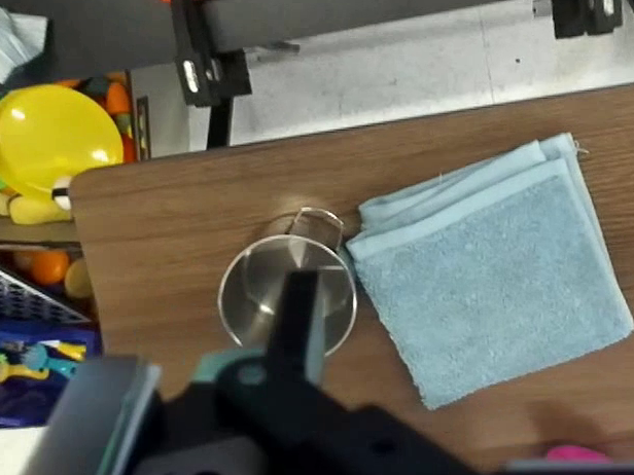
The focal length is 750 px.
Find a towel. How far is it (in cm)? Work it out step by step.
Position in the image: (497, 282)
Edges: (377, 313), (602, 233)
Size in pixels = √((602 − 377)² + (313 − 233)²) = 239 px
Real size ≈ 18.0 cm
Depth = focal length × real size / size in pixels = 750 × 18.0 / 239 = 56.5 cm
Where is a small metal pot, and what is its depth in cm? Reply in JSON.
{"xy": [254, 285], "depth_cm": 59.1}
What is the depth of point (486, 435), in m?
0.623
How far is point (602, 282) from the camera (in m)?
0.566
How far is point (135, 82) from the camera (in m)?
1.250
